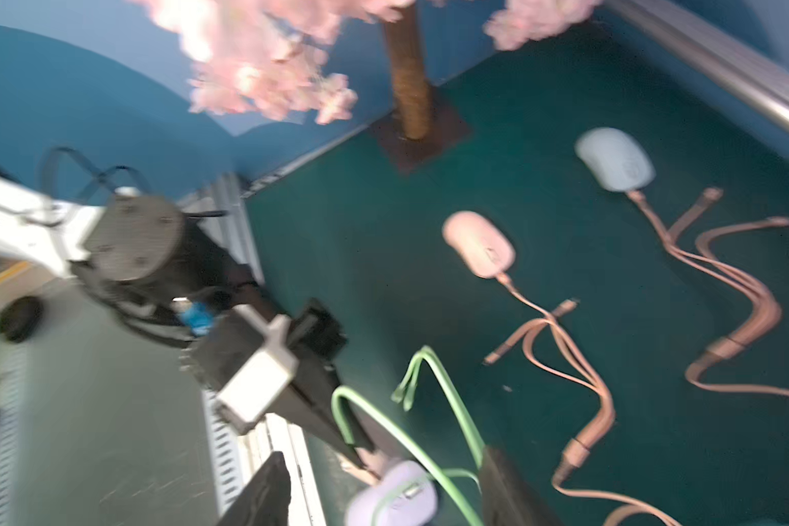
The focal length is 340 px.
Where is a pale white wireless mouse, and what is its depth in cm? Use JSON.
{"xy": [619, 164], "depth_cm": 47.1}
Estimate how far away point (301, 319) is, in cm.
25.2
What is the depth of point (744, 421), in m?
0.36
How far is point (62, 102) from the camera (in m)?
0.51
